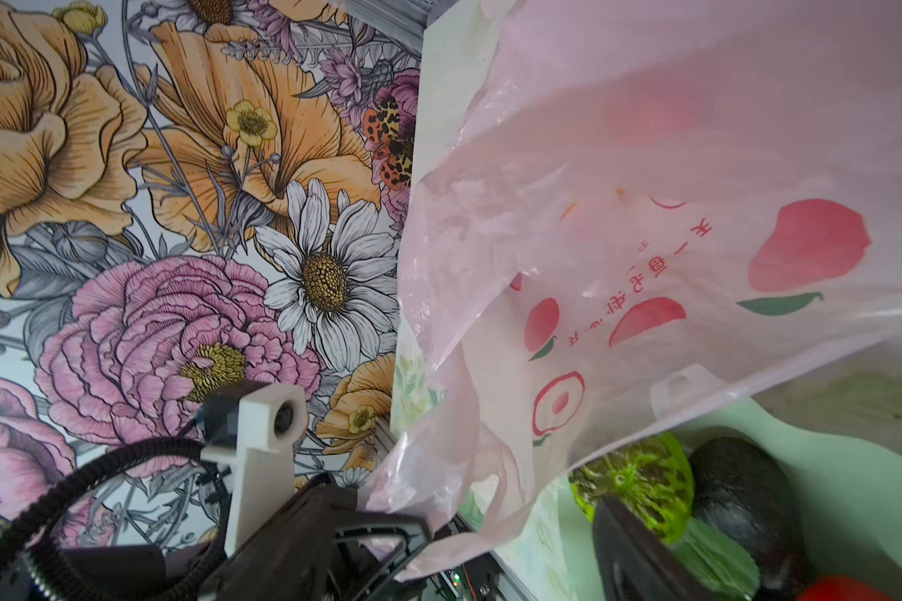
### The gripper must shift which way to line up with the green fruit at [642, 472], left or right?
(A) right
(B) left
(A) right

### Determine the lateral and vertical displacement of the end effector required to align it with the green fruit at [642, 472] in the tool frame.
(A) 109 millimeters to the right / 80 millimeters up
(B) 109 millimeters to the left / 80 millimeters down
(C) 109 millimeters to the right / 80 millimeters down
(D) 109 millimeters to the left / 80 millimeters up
(C) 109 millimeters to the right / 80 millimeters down

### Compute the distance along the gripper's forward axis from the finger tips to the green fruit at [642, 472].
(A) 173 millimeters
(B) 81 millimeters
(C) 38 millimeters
(B) 81 millimeters

